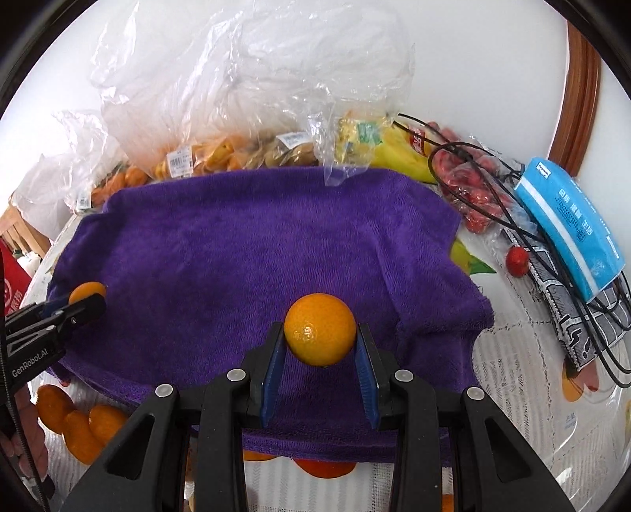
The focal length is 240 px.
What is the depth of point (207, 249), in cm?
19.1
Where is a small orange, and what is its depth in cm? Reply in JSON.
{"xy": [320, 329], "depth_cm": 10.0}
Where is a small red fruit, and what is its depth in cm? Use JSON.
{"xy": [518, 256], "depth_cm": 15.9}
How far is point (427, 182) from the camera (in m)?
0.240
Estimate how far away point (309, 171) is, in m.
0.205
